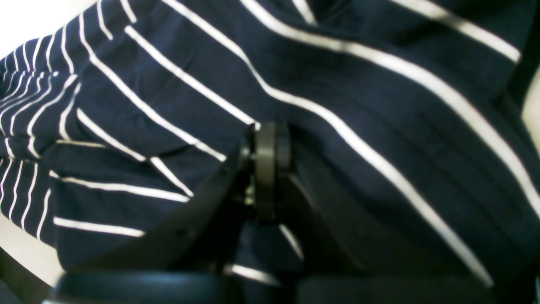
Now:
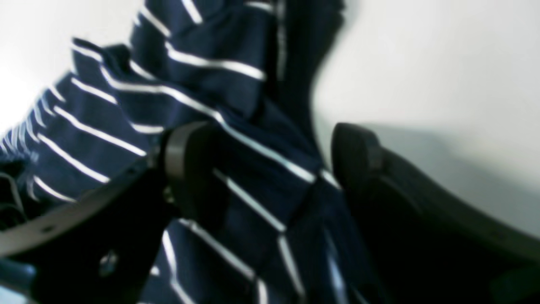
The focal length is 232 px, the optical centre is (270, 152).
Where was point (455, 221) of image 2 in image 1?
on the gripper
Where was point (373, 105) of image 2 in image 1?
out of view
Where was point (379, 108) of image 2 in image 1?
out of view
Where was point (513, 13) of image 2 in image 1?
out of view
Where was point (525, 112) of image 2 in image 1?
out of view
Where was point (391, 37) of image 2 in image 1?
out of view
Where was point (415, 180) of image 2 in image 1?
on the gripper
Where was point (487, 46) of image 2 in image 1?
out of view
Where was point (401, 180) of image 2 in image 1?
on the gripper
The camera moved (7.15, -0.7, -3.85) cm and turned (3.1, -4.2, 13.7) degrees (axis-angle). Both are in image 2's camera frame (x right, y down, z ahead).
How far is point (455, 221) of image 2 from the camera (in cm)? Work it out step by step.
Match in image 1: it moves with the camera, so can't triangulate
Estimated depth ≈ 5.1 cm
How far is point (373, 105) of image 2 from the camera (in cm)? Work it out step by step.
Match in image 1: out of view, so can't triangulate
Estimated depth ≈ 11.2 cm
